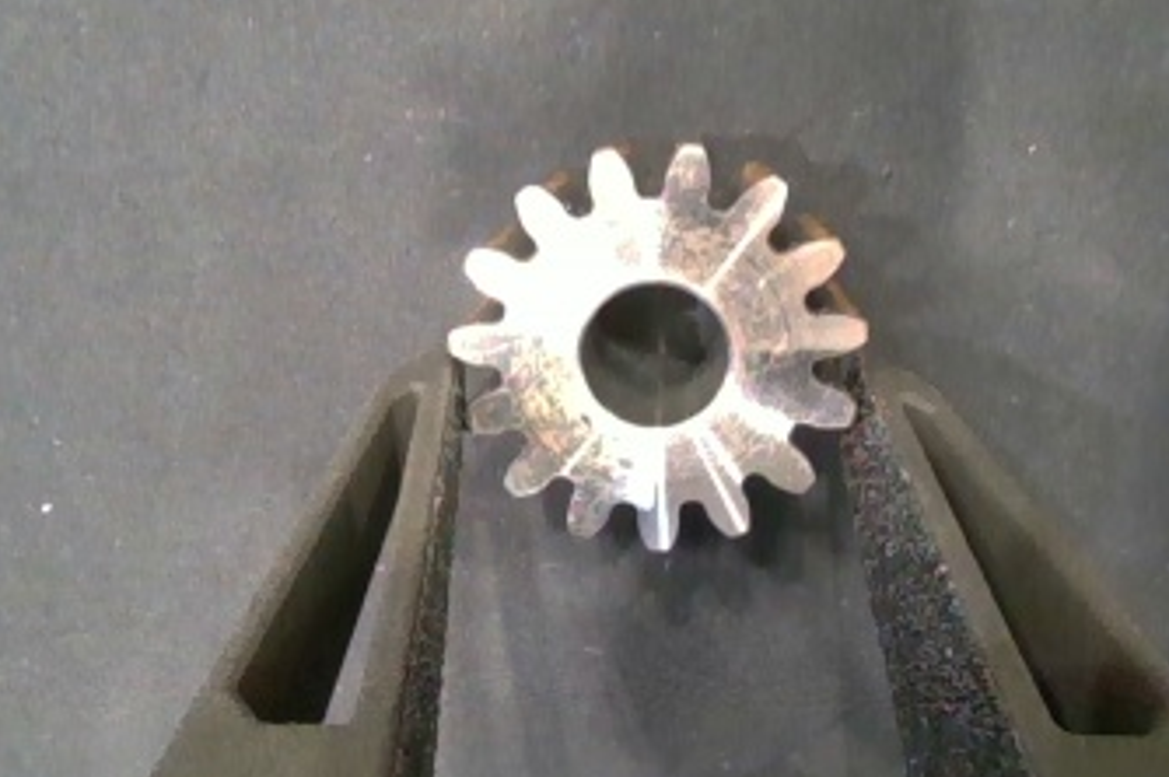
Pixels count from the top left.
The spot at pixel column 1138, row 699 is 6.3 cm above the table.
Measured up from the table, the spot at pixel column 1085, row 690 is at 5.8 cm.
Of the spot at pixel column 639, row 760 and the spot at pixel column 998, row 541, the spot at pixel column 639, row 760 is lower.
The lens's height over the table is 13.9 cm.
